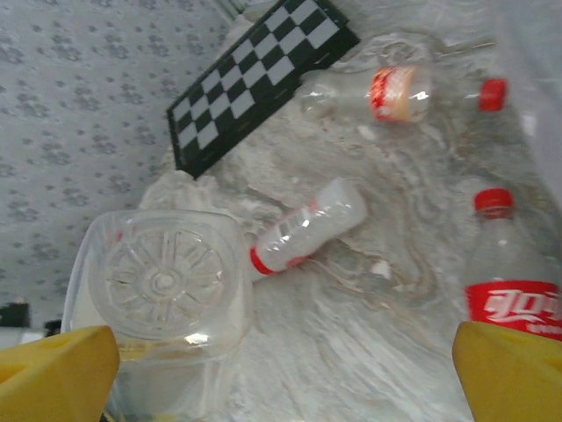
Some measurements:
Input: If you spun the picture half a turn, which of the red cap at (494, 88) or the red-labelled bottle at (510, 280) would sit higher in the frame?
a) the red cap b) the red-labelled bottle
Output: b)
Input: If the red-labelled bottle at (510, 280) were moved farther out on its current side of the gripper, which way would it go in the image, left or right?
a) left b) right
Output: b)
